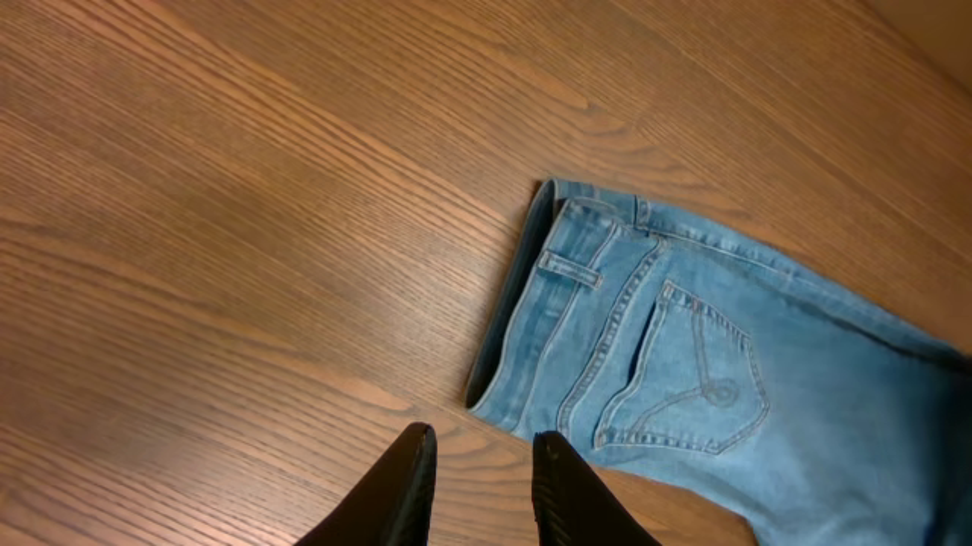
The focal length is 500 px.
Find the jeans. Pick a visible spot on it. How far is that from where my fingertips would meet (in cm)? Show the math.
Where the fingertips would meet: pixel (482, 449), depth ≈ 9.5 cm
Jeans: pixel (734, 384), depth ≈ 44.3 cm
Forward = object depth - fingertip depth = 44.3 - 9.5 = 34.8 cm
Right of the fingertips ≈ 22.4 cm
Down from the fingertips ≈ 6.6 cm
Distance = √(forward² + right² + down²) = √(34.8² + 22.4² + 6.6²) = 41.9 cm
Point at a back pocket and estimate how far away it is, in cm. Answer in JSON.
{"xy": [690, 404], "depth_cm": 43.2}
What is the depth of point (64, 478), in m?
0.319
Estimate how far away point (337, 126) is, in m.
0.362
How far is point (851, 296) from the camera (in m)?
0.475
